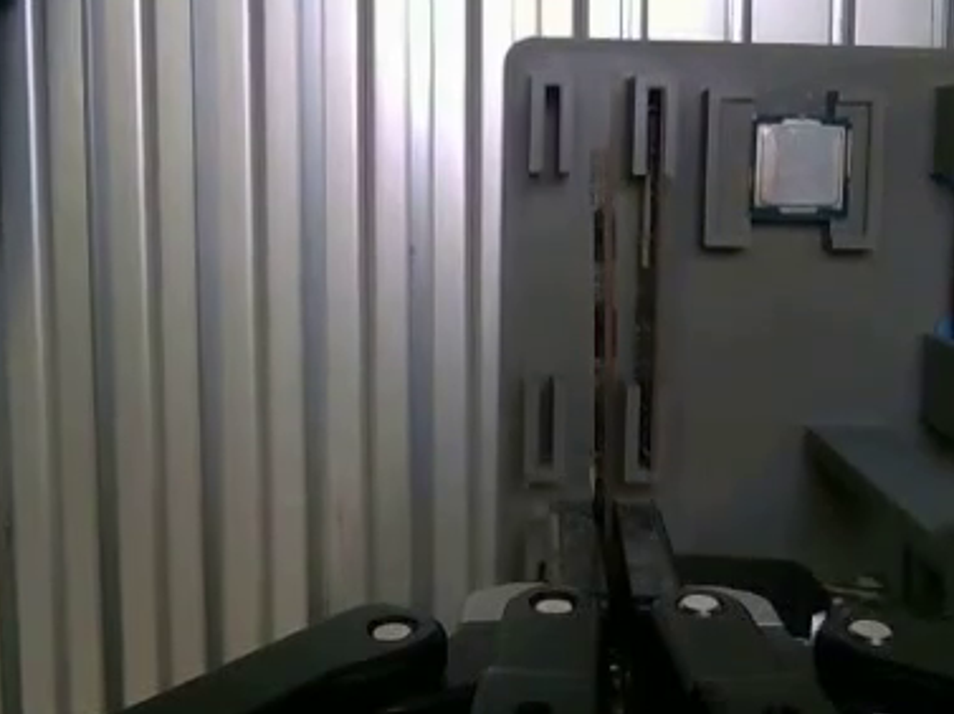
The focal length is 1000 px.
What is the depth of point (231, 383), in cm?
37.6
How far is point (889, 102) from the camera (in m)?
0.367
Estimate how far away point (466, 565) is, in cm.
38.4
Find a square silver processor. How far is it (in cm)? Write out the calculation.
Position in the image: (800, 153)
Opposite edges: (802, 120), (802, 213)
Size in pixels = 213 - 120 = 93 px
True size ≈ 3.3 cm
Distance from the camera = focal length * true size / size in pixels = 1000 * 3.3 / 93 = 35.5 cm
